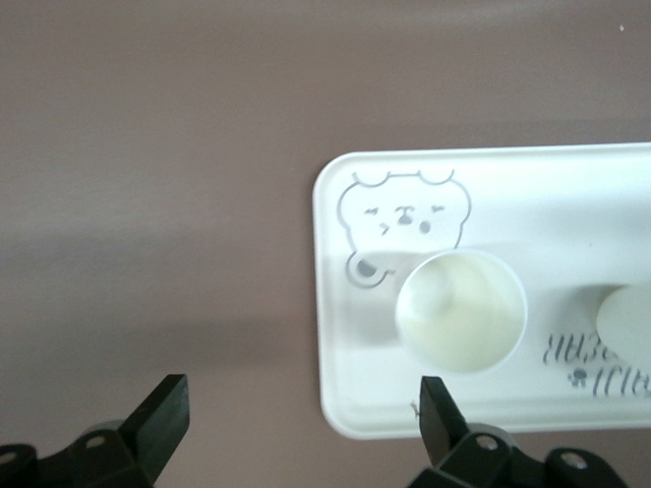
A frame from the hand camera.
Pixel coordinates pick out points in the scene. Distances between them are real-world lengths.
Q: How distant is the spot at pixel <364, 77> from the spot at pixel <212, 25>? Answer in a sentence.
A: The direct distance between the spot at pixel <212, 25> and the spot at pixel <364, 77> works out to 0.122 metres.
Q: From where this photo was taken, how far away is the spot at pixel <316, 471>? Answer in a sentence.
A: The estimated depth of the spot at pixel <316, 471> from the camera is 0.321 metres.
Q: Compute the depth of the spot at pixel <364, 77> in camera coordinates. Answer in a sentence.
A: In this image, the depth of the spot at pixel <364, 77> is roughly 0.300 metres.
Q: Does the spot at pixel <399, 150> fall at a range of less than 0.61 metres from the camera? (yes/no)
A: yes
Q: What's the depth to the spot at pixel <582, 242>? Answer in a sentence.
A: The camera is separated from the spot at pixel <582, 242> by 0.308 metres.
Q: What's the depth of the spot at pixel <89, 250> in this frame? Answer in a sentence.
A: From where the picture was taken, the spot at pixel <89, 250> is about 0.308 metres away.
